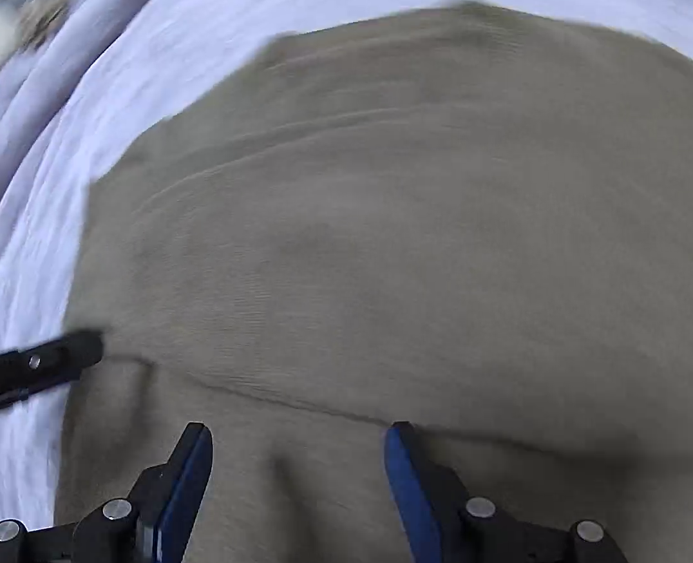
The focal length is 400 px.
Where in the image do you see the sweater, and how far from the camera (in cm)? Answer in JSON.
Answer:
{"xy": [436, 228], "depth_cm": 15.1}

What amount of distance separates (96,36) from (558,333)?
1.979 ft

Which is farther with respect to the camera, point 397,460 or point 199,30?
point 199,30

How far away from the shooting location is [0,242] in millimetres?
384

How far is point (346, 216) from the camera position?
0.169 m

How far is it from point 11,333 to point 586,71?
1.670 ft

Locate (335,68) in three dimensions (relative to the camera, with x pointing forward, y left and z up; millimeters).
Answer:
(195, 3, 116)

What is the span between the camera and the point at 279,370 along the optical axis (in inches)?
6.28

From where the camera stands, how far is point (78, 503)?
186 millimetres

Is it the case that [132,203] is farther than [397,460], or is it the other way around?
[132,203]

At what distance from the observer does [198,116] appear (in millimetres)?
239

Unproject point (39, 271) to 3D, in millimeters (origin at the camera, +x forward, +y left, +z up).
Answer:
(303, 294, 20)

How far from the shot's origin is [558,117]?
141 millimetres

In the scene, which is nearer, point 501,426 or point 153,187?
point 501,426

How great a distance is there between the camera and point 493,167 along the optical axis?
0.487 feet

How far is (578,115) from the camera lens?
137 millimetres

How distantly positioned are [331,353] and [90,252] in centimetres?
22.6

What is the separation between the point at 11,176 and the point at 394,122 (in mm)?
548
